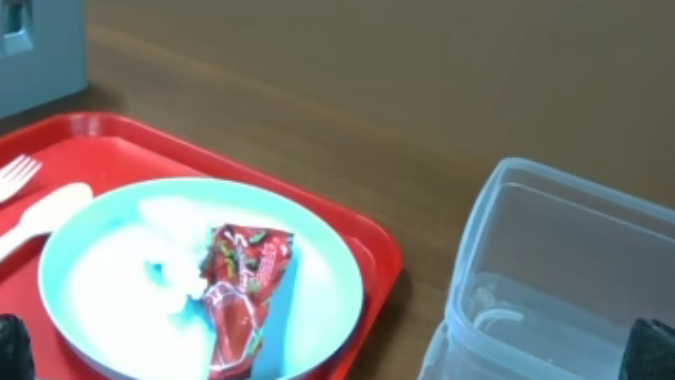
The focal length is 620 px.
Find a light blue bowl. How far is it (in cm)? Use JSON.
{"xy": [145, 344], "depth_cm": 31.6}
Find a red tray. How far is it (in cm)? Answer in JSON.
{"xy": [101, 151], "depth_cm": 48.4}
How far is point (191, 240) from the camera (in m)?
0.397
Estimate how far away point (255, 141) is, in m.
0.554
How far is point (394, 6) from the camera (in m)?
0.604
